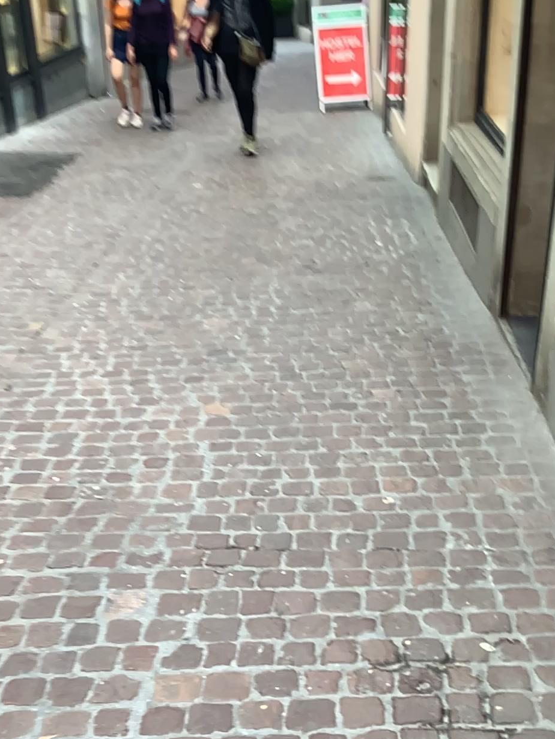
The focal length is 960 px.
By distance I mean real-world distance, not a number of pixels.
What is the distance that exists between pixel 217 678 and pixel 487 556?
2.78ft

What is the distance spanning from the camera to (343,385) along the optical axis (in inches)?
149

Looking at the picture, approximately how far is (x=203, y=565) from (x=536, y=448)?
1.23 m

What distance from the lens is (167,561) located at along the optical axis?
2643 millimetres

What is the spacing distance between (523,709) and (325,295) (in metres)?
3.14

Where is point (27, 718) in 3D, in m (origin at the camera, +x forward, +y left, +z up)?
(2.05, 0.54, -0.76)

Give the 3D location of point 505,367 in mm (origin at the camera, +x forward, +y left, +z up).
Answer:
(3877, -926, 7)

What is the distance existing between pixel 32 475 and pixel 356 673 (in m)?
1.47

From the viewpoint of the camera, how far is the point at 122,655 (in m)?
2.25

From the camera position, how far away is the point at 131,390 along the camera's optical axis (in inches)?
151

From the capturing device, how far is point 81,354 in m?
4.26

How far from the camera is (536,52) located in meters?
3.83

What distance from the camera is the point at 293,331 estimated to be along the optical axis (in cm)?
442

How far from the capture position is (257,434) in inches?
133

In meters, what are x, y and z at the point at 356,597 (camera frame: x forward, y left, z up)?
(2.44, -0.20, -0.59)

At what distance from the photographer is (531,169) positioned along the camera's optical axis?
156 inches
